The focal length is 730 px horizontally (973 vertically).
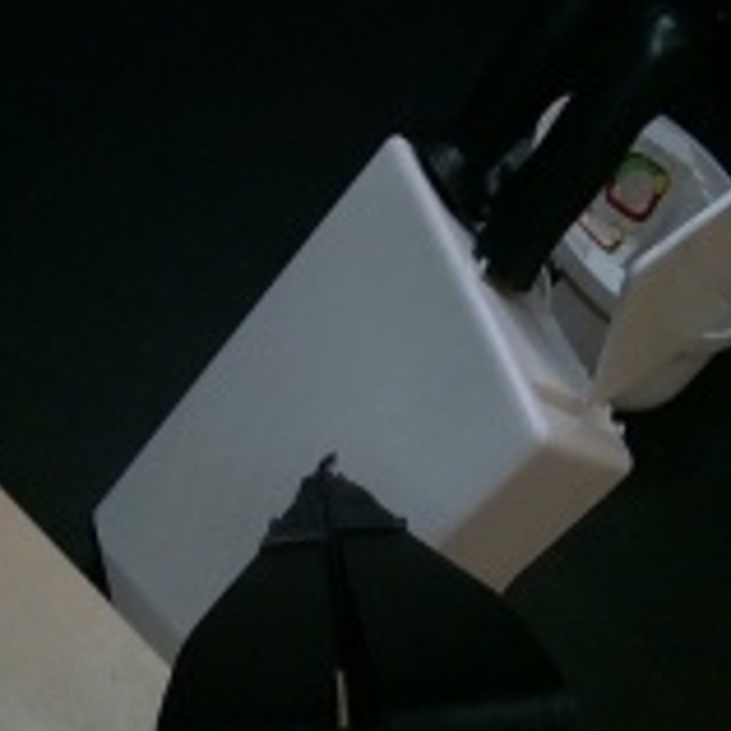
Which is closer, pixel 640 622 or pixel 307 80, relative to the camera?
pixel 640 622

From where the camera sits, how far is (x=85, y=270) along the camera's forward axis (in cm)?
30.1

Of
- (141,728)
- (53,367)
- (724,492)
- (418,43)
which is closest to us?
(141,728)

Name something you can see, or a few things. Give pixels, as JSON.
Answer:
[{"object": "holder", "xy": [367, 386]}]

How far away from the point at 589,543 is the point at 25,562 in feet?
0.83

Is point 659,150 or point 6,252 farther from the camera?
point 659,150

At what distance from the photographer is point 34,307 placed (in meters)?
0.29

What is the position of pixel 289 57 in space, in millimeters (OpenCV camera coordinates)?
(-43, -128, 405)

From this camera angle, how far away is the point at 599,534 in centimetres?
32.7

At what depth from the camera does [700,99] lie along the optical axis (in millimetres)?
529

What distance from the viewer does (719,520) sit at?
353 millimetres

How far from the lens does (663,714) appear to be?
0.968 feet

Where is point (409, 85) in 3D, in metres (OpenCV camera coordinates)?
(0.025, -0.121, 0.427)

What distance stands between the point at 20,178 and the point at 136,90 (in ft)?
0.24

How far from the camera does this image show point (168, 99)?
0.36 metres

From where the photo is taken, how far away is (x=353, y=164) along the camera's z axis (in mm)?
382

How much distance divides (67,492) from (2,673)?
0.466ft

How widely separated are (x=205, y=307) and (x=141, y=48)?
13.0cm
